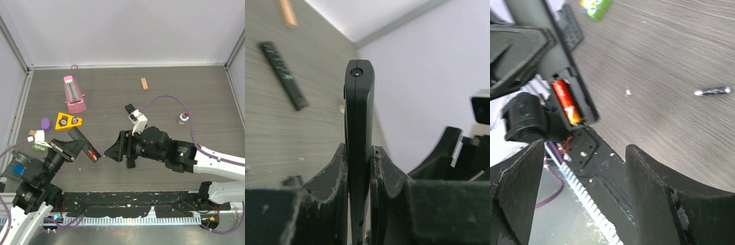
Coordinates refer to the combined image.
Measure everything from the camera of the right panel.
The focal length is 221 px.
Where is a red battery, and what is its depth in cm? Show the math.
Pixel: (566, 101)
Opposite edges: (556, 80), (577, 123)
Size in the image = sqrt((577 - 556)^2 + (123 - 80)^2) = 48 px
True size: about 4.3 cm
Depth = focal length * true size / size in the image = 221 * 4.3 / 48 = 19.8 cm
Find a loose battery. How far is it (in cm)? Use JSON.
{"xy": [711, 91], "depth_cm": 29.6}
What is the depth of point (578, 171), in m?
0.454
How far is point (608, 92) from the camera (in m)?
0.429
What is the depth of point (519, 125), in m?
0.371
